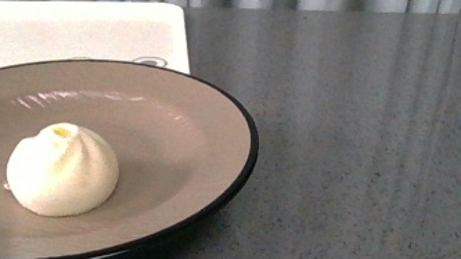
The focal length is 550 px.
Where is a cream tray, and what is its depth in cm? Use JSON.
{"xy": [21, 40], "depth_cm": 59.3}
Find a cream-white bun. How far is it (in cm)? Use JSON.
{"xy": [64, 169], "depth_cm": 27.3}
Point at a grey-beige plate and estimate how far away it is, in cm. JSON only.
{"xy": [173, 130], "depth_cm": 35.1}
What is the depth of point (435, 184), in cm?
36.2
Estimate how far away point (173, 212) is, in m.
0.25
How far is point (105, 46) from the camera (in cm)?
57.9
